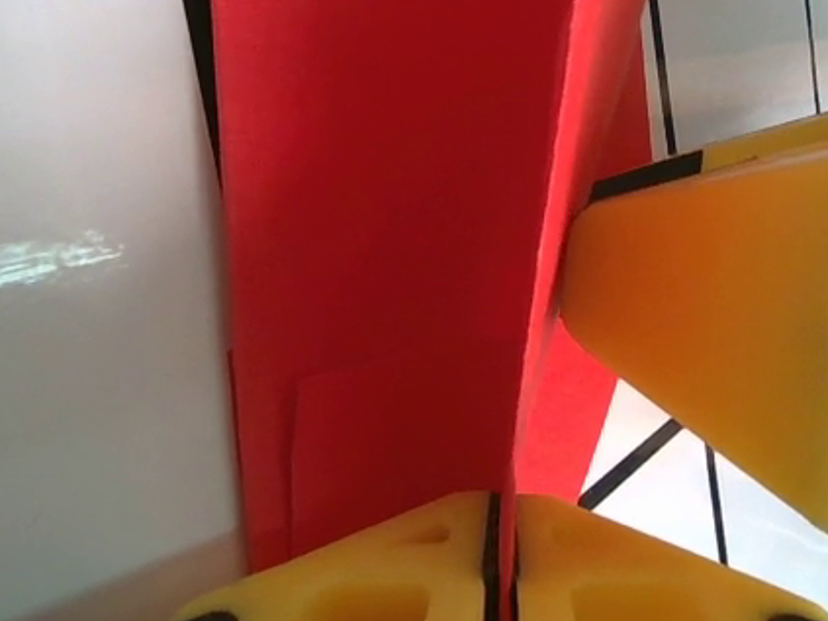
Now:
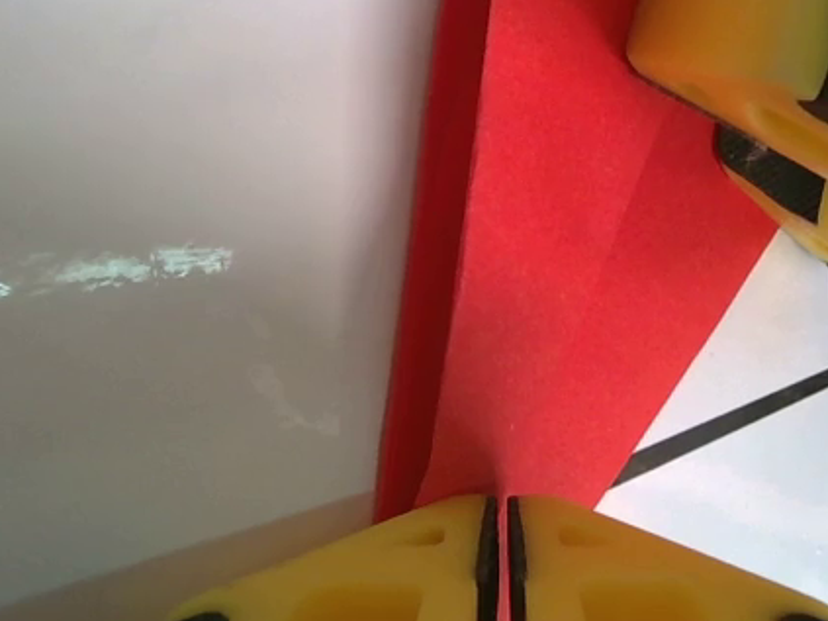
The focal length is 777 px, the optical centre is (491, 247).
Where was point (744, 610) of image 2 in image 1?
on the gripper
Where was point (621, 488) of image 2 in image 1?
hidden
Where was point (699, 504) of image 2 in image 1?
hidden
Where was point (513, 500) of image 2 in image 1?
on the gripper
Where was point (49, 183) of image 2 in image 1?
out of view
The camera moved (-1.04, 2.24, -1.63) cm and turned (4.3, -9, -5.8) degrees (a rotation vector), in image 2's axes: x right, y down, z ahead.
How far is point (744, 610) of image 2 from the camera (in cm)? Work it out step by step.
In image 1: it moves with the camera, so can't triangulate
Depth ≈ 6.5 cm
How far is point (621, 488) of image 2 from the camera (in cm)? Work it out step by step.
In image 1: hidden, so can't triangulate
Depth ≈ 11.9 cm
